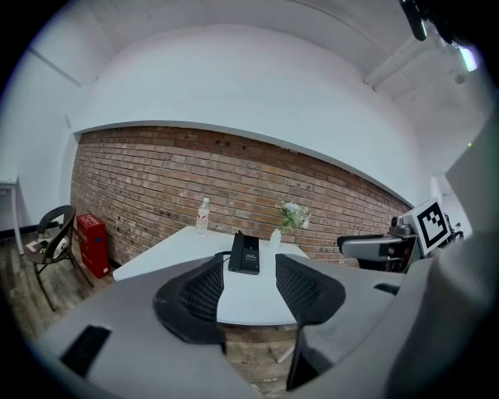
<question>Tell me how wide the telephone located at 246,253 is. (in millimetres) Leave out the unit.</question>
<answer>118</answer>
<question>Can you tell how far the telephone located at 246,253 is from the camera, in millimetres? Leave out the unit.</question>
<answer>467</answer>
